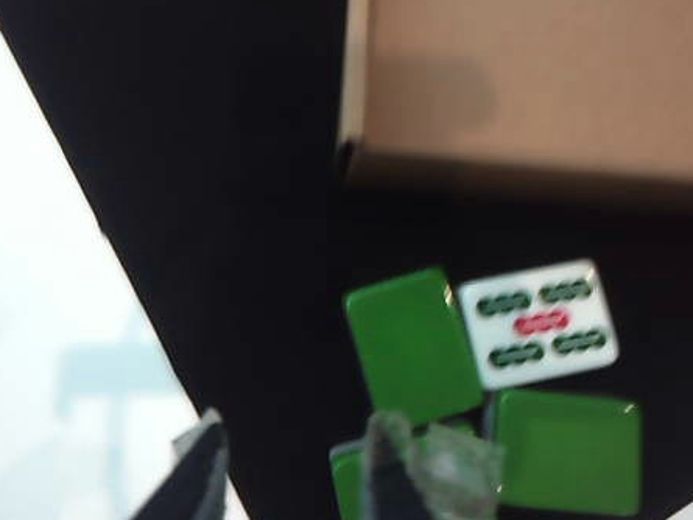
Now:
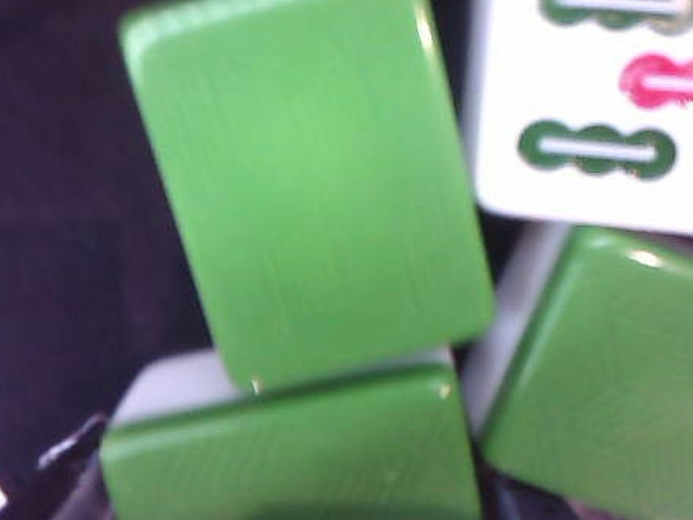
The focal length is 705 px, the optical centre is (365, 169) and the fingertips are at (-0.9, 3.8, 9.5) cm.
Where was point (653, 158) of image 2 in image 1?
[536, 352]
